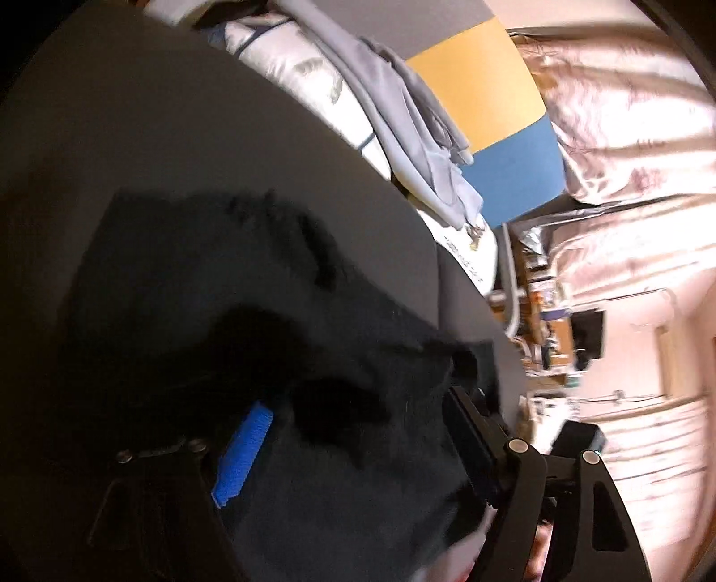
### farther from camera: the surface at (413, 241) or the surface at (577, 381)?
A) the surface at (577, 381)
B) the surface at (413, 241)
A)

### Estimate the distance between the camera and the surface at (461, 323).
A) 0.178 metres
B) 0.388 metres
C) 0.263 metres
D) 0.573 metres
B)

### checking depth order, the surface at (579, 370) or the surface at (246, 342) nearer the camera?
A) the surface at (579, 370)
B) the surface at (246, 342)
B)

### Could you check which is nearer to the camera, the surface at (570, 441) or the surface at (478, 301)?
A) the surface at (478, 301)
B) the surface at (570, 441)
B)

